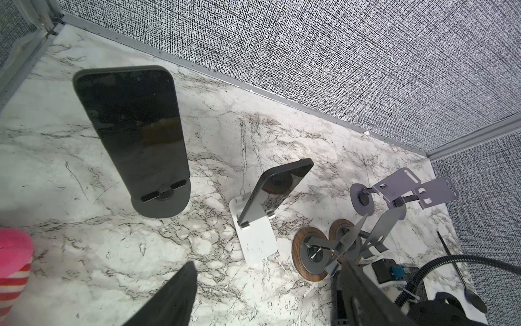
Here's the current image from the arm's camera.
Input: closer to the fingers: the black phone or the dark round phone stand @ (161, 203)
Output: the black phone
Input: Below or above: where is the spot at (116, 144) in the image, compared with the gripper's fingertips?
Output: above
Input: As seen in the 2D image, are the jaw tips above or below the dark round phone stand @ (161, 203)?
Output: below
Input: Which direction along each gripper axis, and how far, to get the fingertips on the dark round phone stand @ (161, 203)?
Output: left: 167 mm, down: 89 mm, forward: 174 mm
